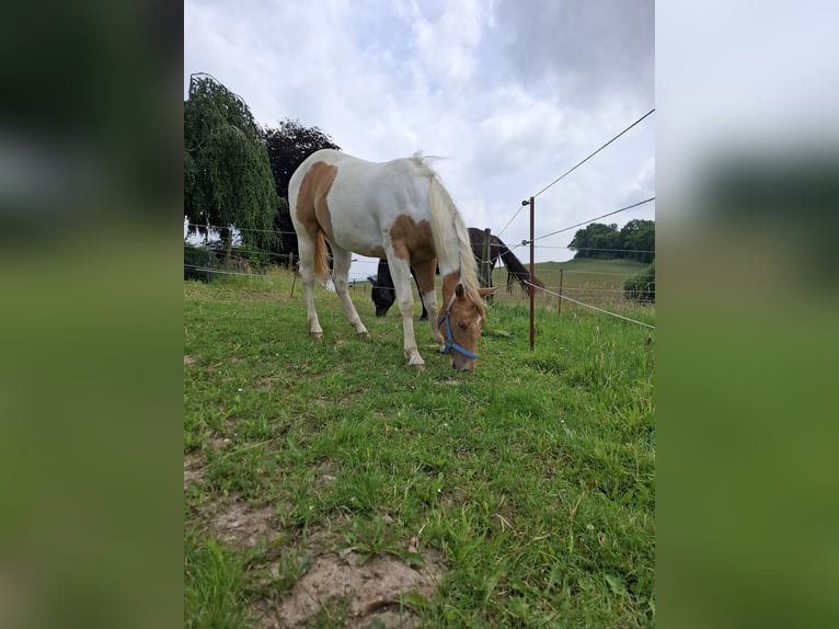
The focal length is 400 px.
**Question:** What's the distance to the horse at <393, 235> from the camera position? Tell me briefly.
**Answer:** About 9 ft.

